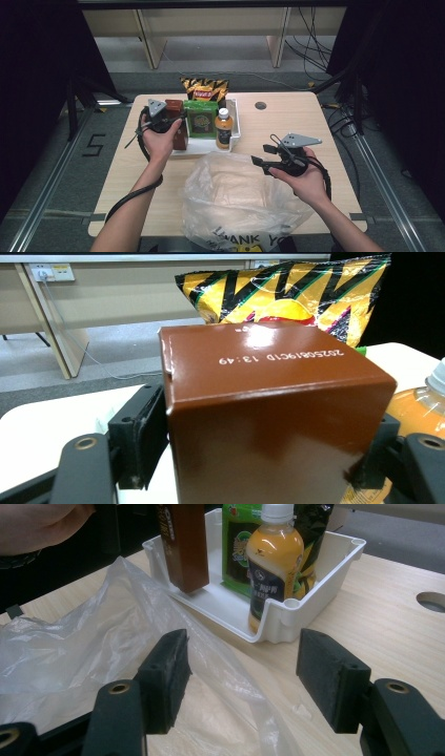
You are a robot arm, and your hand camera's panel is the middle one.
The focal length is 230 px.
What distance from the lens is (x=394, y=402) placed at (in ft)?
0.54

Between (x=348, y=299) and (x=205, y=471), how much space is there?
20.1 cm

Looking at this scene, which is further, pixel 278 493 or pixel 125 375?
pixel 125 375

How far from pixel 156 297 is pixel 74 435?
4.093 ft

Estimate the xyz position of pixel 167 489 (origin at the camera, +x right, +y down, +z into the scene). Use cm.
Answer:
(-5.8, 11.7, 23.8)

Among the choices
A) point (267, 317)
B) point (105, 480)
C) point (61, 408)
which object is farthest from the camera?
point (61, 408)

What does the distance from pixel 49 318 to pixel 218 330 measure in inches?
59.90

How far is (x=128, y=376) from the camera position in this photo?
60.07 inches

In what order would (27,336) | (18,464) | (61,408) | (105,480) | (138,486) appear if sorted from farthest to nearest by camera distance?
1. (27,336)
2. (61,408)
3. (18,464)
4. (138,486)
5. (105,480)

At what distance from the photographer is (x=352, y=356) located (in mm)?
67

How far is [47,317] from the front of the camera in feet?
4.04

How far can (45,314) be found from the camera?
1.22 m

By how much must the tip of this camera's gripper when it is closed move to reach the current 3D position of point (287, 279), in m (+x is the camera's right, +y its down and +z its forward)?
(0.044, -0.089, 0.075)

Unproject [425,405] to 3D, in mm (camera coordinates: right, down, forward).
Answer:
(134, 18, 149)

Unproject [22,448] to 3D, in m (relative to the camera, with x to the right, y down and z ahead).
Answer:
(-0.243, 0.086, 0.275)

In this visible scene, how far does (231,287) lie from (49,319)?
56.94 inches

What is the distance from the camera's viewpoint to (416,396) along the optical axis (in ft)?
0.52

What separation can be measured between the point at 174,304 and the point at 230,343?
1.48 metres

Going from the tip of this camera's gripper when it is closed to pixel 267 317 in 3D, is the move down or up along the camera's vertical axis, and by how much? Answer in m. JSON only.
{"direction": "up", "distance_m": 0.057}

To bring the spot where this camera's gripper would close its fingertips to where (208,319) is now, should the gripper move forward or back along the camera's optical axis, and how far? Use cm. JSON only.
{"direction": "forward", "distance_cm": 7.5}

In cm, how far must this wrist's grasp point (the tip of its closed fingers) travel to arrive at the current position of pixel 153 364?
165.1

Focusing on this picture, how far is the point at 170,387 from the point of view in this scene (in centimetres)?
5.4

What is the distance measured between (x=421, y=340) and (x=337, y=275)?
3.857ft

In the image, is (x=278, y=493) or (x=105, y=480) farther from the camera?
(x=278, y=493)

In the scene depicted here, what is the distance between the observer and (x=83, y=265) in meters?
1.17

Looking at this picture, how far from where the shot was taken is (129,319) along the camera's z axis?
1409 millimetres
